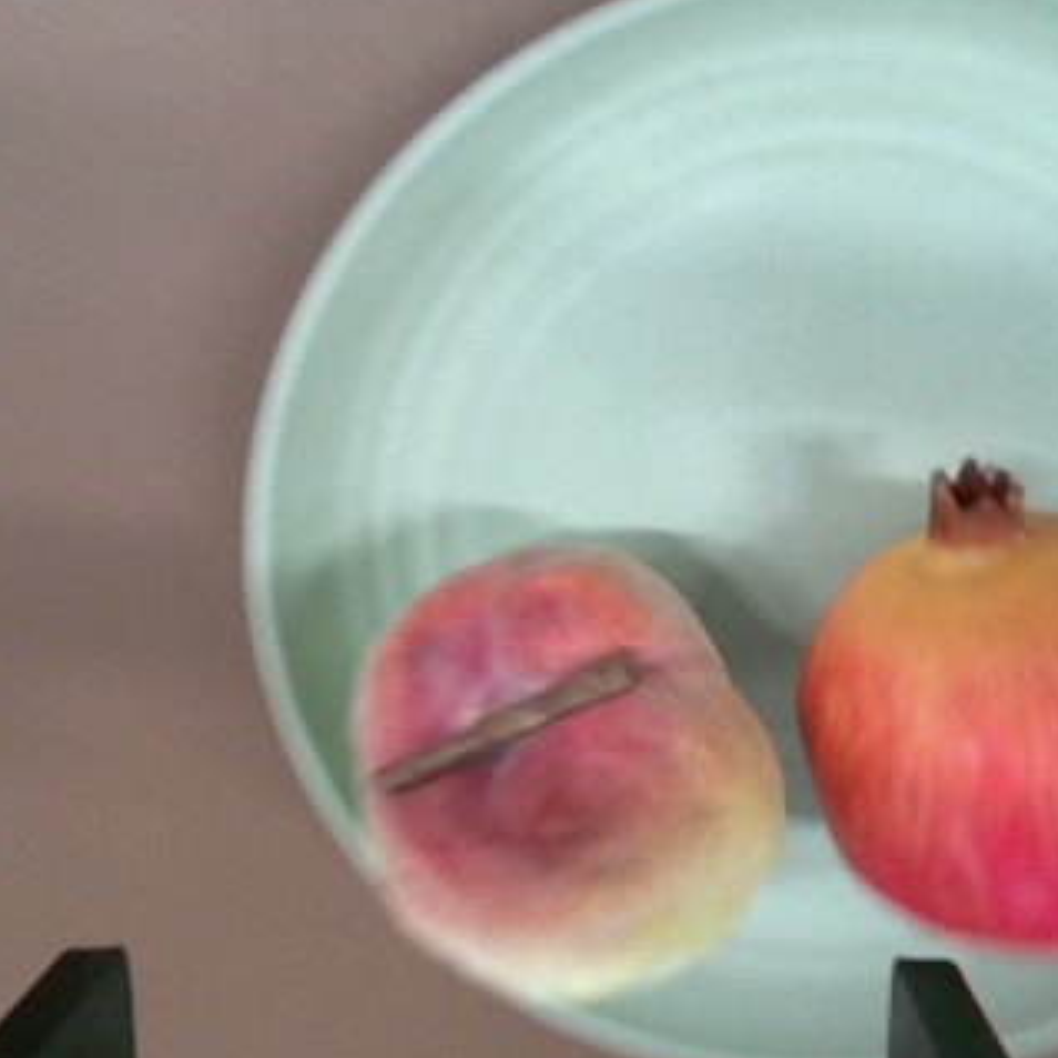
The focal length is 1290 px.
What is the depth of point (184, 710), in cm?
28.9
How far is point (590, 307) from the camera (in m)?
0.257
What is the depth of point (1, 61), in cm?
25.2
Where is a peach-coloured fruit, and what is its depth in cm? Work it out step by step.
Position in the image: (570, 766)
Opposite edges: (454, 573), (658, 981)
Size in the image = √((658 − 454)² + (981 − 573)²) = 456 px
Physical size ≈ 7.9 cm
Depth = focal length × physical size ÷ size in the image = 1290 × 7.9 ÷ 456 = 22.3 cm
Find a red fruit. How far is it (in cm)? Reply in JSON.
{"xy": [1023, 730], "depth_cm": 21.1}
